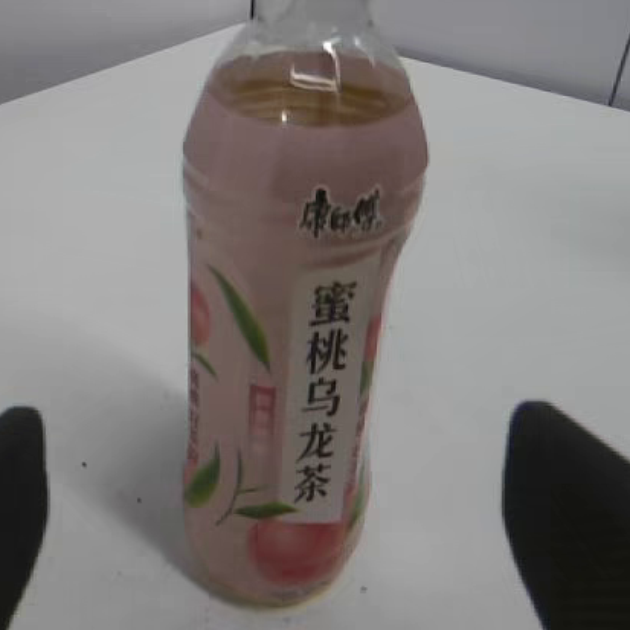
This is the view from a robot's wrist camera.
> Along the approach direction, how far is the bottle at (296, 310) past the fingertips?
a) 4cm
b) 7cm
b
